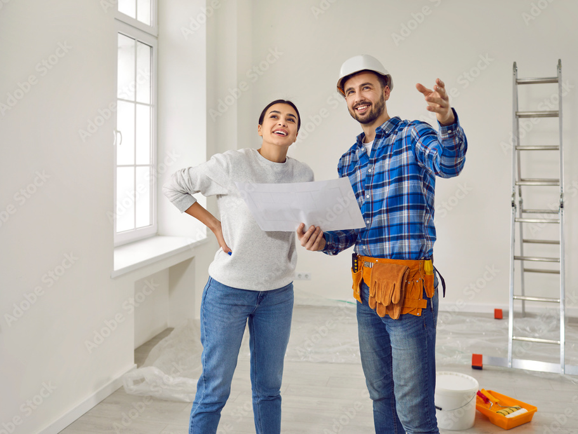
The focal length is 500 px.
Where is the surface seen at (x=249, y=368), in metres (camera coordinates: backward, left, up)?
(-3.10, 0.25, -0.93)

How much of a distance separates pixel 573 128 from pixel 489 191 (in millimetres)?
819

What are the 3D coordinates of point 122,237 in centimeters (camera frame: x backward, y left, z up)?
(-342, 114, -14)

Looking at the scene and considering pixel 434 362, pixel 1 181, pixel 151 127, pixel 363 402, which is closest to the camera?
pixel 434 362

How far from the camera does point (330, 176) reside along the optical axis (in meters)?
4.61

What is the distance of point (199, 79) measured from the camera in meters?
3.84

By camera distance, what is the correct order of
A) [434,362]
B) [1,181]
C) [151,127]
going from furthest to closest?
[151,127], [1,181], [434,362]

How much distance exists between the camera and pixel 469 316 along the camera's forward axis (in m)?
4.22

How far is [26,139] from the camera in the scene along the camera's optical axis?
2019 millimetres

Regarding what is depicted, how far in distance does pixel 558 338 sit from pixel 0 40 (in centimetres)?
374

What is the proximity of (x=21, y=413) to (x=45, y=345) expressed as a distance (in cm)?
27

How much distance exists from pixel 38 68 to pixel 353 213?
1485 mm

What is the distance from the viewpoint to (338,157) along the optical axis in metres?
4.56

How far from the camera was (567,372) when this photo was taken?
2938mm

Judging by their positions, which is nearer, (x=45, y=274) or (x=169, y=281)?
(x=45, y=274)

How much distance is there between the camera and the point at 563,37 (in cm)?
417

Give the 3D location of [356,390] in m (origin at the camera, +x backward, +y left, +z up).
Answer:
(-2.80, -0.37, -0.96)

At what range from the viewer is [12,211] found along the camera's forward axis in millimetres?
1946

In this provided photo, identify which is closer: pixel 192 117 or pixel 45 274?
pixel 45 274

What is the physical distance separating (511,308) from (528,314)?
1.19 metres

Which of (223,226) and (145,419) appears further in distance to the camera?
(145,419)

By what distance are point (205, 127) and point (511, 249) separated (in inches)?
92.2

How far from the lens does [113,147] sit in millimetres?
2650
